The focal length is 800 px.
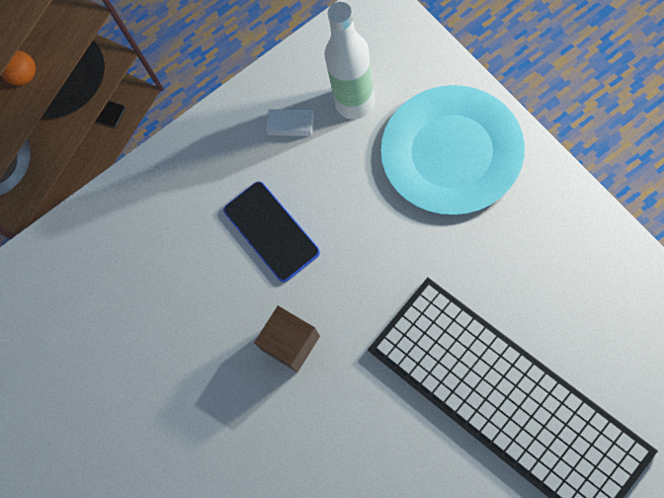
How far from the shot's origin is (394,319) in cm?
109.0

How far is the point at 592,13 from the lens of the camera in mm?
2193

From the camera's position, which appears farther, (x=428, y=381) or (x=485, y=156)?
(x=485, y=156)

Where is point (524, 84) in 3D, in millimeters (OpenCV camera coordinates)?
(509, -437, 2150)

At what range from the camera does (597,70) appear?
7.019 ft

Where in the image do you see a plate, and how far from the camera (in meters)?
(453, 149), 1.167 meters

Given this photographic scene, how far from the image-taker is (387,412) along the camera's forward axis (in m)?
1.067

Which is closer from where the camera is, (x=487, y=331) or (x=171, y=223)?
(x=487, y=331)

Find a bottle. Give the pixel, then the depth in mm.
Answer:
[348, 64], 1063 mm

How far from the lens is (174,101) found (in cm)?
225.4

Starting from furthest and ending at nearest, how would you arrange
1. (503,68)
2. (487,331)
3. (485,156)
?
(503,68) → (485,156) → (487,331)

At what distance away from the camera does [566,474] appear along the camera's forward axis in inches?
39.52

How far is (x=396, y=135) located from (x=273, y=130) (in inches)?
7.22

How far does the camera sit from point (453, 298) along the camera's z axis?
1090 mm

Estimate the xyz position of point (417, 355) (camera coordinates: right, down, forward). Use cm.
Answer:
(11.3, 14.1, 106.9)

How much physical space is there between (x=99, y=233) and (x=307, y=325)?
368 mm

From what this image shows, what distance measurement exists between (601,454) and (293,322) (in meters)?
0.417

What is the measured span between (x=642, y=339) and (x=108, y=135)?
1626mm

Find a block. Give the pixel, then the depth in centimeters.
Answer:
(290, 123), 119.3 centimeters

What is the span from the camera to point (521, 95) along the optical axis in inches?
84.32
